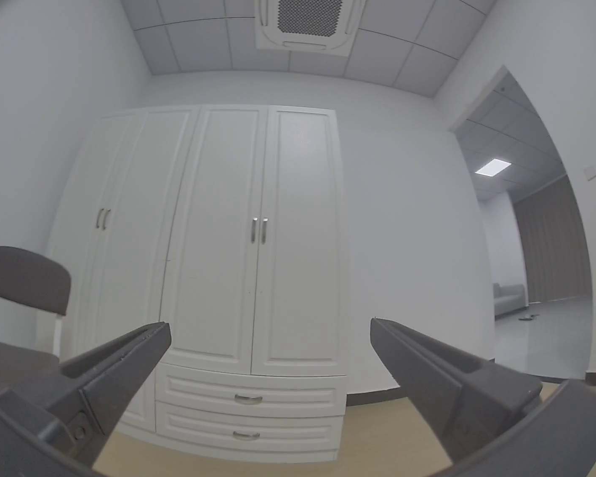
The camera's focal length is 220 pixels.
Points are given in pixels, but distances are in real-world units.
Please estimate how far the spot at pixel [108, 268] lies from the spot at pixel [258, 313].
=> roughly 73 centimeters
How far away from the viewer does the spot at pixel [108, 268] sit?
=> roughly 79 centimeters
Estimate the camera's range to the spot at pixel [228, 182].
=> roughly 97 centimeters
